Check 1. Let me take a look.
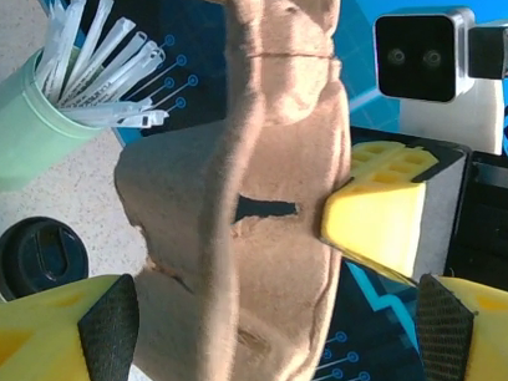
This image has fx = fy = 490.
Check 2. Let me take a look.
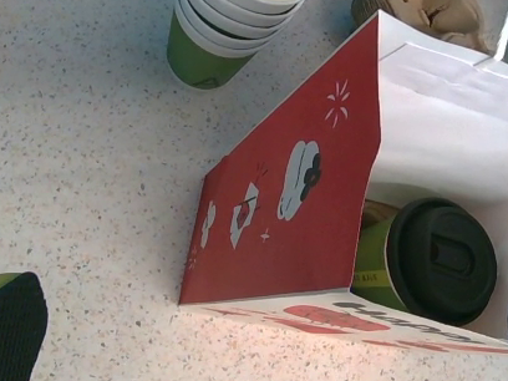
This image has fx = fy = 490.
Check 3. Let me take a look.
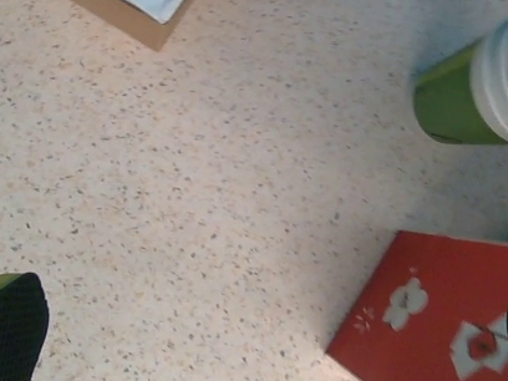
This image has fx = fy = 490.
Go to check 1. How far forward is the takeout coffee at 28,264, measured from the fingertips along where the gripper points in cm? Around 23.5 centimetres forward.
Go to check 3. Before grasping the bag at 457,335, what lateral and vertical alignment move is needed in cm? I'd say 9.8 centimetres right and 14.8 centimetres down.
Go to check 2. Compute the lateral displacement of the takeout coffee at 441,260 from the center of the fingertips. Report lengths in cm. Maybe 11.2 centimetres right.
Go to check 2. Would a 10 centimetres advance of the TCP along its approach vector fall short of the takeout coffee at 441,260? Yes.
